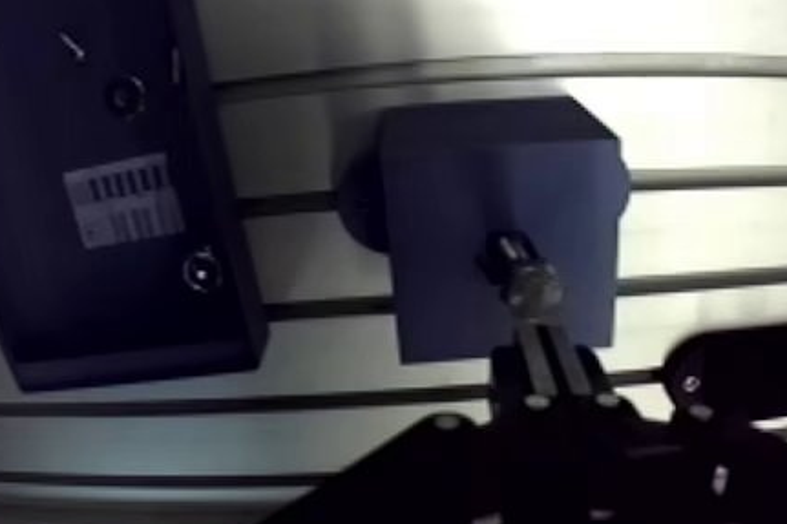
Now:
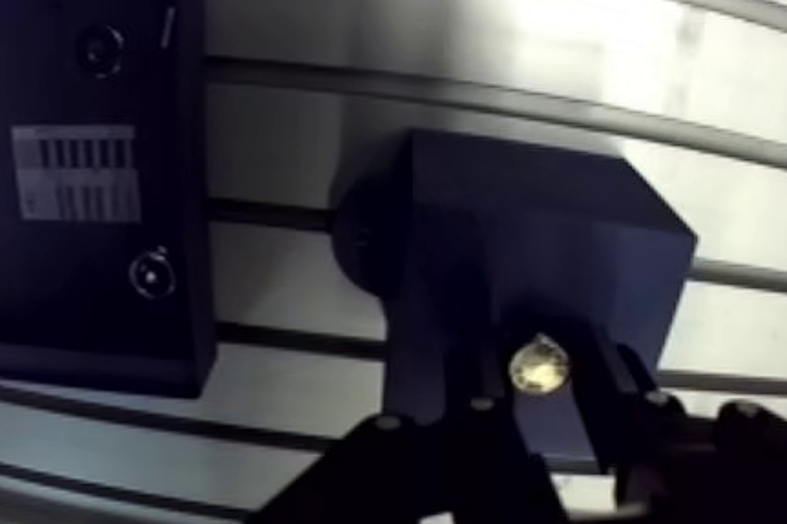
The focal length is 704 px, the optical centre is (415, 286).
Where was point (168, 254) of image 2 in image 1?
[212, 251]
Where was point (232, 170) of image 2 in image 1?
[253, 173]
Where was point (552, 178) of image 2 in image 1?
[507, 121]
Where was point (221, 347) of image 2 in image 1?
[272, 326]
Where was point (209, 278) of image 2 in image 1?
[250, 267]
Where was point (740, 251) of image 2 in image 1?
[702, 156]
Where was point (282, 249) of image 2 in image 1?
[304, 231]
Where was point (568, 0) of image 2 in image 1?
out of view
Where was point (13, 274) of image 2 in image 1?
[85, 297]
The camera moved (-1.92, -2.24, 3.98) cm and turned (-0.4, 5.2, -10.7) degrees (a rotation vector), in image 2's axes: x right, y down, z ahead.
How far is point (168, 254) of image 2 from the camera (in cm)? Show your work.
In image 1: (212, 251)
Lens distortion: too large to triangulate
Estimated depth ≈ 23.2 cm
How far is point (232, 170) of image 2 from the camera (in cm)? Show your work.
In image 1: (253, 173)
Lens distortion: small
Without the rotation = (253, 173) rotated by (0.4, -5.2, 10.7) degrees = (209, 130)
Parallax in y = 130 - 170 = -40 px
Pixels from centre = 130 - 286 = -156 px
Depth = (focal length * move down - pixels from centre * move ahead) / parallax = (704 * (-2.24) - (-156) * 3.98) / (-40) = (-1576.96 - (-620.88)) / (-40) = -956.08 / (-40) = 23.9 cm
